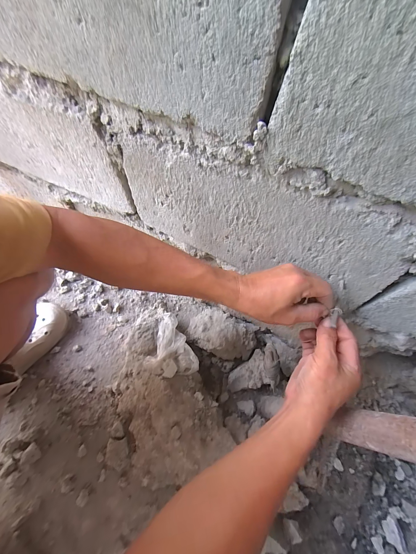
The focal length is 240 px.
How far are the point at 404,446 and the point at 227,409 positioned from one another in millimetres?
349

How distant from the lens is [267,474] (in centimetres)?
23.6

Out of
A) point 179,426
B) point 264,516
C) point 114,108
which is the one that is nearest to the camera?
point 264,516

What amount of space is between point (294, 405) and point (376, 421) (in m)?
0.091

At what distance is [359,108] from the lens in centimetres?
18.3

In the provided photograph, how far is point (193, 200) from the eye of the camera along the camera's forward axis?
34.5 cm

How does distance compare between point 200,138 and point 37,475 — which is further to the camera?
point 37,475

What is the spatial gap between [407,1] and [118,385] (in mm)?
644

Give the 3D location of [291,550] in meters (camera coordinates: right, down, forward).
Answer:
(0.146, 0.477, 0.418)

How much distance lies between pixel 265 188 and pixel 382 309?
255 mm

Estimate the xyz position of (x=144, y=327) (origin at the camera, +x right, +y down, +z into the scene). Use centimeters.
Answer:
(-14.4, 11.4, 54.1)

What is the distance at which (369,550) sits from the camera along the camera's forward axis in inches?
18.00

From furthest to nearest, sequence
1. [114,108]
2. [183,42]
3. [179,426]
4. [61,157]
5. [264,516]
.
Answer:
1. [179,426]
2. [61,157]
3. [114,108]
4. [264,516]
5. [183,42]

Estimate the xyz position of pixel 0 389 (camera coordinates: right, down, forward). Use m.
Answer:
(-0.285, 0.154, 0.329)

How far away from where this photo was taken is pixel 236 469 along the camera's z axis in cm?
24.7

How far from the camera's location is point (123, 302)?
650 millimetres

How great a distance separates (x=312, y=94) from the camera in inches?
7.40

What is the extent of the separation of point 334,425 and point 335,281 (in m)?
0.194

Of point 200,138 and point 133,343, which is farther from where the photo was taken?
point 133,343

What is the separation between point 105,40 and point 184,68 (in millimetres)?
84

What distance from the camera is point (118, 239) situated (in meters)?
0.289

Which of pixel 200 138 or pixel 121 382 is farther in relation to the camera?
pixel 121 382

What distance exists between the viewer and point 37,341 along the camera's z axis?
541 mm
